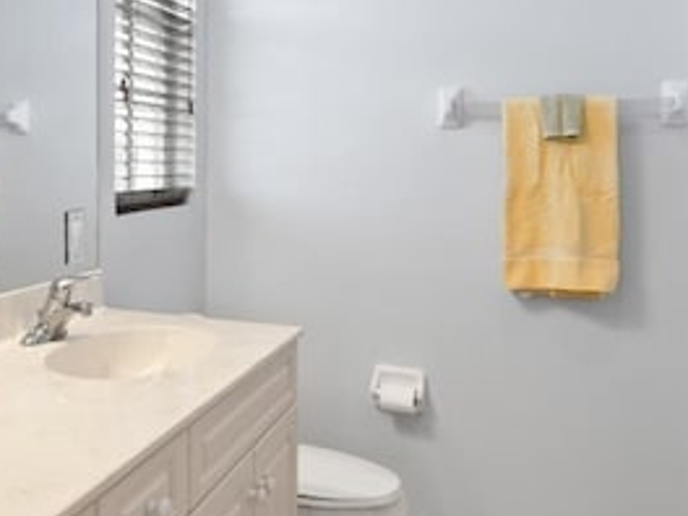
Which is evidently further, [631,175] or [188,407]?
[631,175]

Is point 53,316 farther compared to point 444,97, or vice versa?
point 444,97

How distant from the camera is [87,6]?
1.87 metres

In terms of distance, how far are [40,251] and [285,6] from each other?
126cm

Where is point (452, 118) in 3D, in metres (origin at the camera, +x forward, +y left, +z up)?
(2.46, -0.31, 0.42)

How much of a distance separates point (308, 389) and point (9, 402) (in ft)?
5.02

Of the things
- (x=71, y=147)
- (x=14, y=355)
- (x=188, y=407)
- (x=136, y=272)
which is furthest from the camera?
(x=136, y=272)

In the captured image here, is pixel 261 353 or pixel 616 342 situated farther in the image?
pixel 616 342

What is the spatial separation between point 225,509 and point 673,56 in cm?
175

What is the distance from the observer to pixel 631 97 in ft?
7.84

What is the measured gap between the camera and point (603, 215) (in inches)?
93.6

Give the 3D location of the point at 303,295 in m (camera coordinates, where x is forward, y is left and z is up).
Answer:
(2.65, 0.15, -0.12)

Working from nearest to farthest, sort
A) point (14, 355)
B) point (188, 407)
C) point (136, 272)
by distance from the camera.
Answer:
point (188, 407)
point (14, 355)
point (136, 272)

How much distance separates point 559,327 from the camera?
251 centimetres

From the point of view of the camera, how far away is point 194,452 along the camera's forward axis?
129 centimetres

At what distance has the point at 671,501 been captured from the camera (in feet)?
8.29

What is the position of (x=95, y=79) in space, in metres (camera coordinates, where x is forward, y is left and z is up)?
(1.93, 0.64, 0.46)

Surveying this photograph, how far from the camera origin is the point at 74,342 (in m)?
1.64

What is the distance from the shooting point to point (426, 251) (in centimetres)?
255

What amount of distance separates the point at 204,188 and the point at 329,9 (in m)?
0.73

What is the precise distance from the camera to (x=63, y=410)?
1.19 metres

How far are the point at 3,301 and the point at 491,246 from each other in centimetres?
146

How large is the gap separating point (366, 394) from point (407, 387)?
16cm
